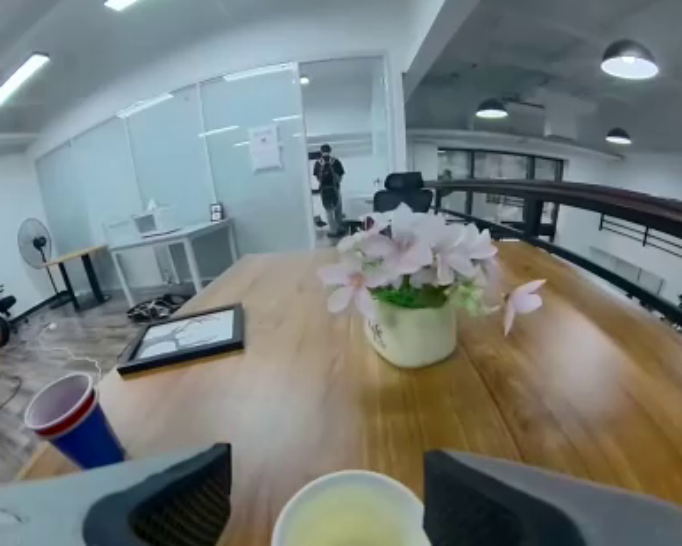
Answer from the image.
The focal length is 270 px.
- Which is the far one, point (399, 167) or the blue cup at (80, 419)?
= point (399, 167)
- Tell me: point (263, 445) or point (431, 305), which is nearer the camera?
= point (263, 445)
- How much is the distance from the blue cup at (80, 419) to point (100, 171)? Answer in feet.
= 14.5
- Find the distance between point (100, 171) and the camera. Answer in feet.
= 9.4
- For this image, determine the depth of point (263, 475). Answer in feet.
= 0.6
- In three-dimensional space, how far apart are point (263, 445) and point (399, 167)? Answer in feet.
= 10.1
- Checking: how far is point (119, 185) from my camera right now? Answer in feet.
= 9.6
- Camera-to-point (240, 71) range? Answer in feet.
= 8.6
